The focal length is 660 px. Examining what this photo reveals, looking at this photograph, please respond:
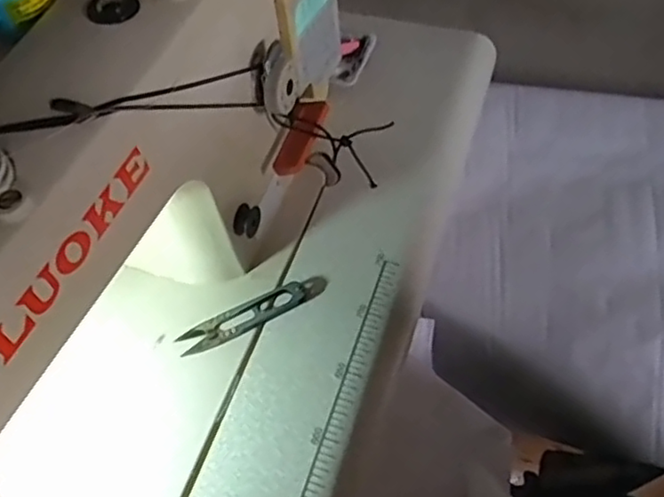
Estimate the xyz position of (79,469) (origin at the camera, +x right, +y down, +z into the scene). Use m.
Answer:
(-0.177, 0.155, 0.466)

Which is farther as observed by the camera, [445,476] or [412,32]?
[412,32]

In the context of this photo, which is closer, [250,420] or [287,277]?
[250,420]

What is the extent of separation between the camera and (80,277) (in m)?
0.34

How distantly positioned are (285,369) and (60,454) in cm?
17.0

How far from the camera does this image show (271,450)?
1.484 ft

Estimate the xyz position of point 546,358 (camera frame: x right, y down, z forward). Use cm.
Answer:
(23.4, 12.0, 71.5)

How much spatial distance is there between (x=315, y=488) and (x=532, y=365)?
36.6 cm

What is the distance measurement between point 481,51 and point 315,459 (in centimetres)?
47.9

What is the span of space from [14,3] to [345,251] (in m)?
0.29

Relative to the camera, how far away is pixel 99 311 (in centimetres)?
53.0

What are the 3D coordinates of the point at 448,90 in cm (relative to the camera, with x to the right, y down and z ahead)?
(12.7, -17.2, 71.5)

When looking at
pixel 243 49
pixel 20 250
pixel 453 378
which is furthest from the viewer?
pixel 453 378

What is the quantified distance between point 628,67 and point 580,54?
0.255 ft

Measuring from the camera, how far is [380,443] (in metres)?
0.58

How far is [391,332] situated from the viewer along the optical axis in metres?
0.52

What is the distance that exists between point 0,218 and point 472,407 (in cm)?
41.0

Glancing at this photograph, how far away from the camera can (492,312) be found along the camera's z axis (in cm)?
73.1

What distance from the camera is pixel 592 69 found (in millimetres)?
1069

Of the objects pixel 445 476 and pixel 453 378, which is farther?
pixel 453 378

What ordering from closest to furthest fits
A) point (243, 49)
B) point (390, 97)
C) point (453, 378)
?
point (243, 49), point (390, 97), point (453, 378)

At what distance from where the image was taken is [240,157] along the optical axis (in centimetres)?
49.0

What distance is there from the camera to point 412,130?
70.1cm
